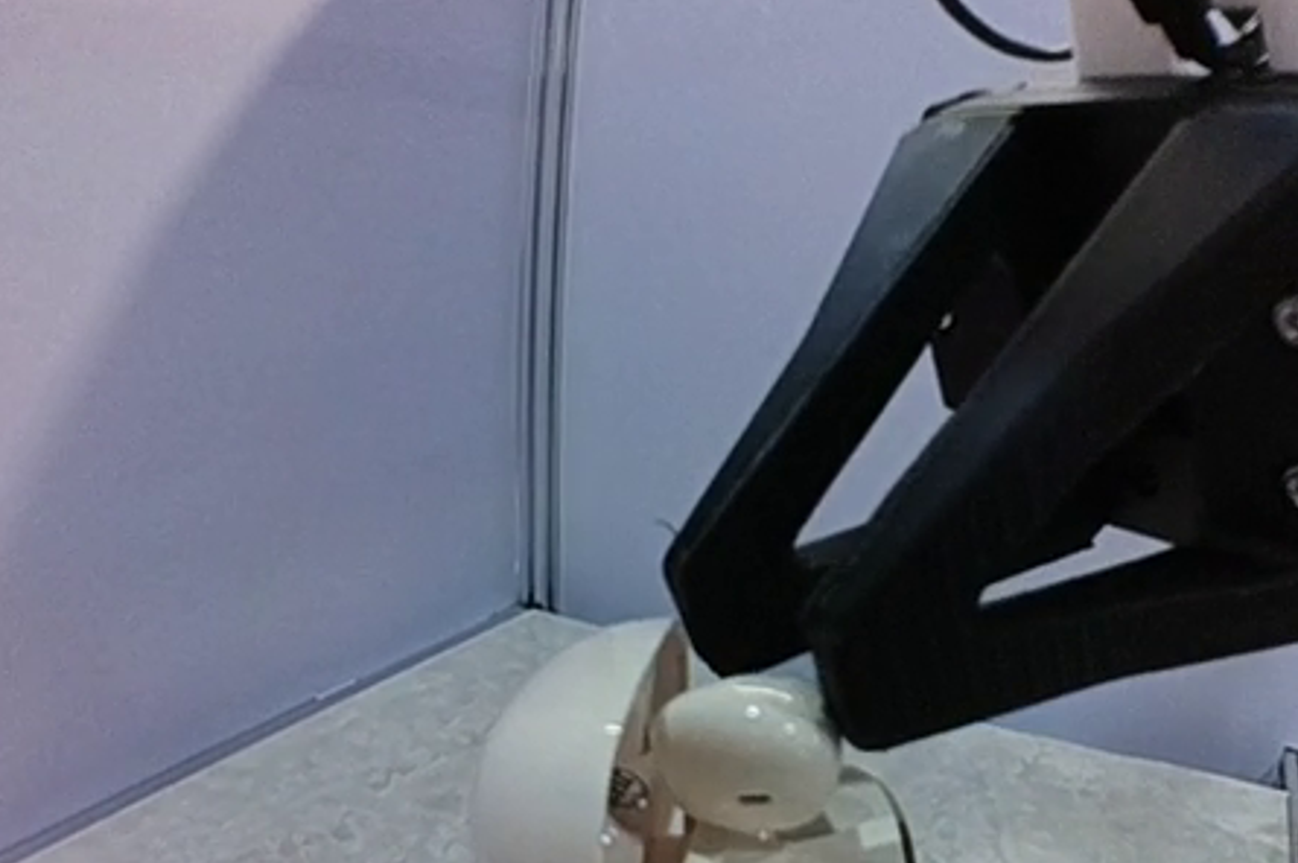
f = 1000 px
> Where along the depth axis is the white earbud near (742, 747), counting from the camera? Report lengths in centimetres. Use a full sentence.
The white earbud near (742, 747) lies at roughly 8.7 cm from the camera.
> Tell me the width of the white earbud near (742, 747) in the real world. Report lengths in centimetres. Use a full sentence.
The breadth of the white earbud near (742, 747) is about 1.7 cm.
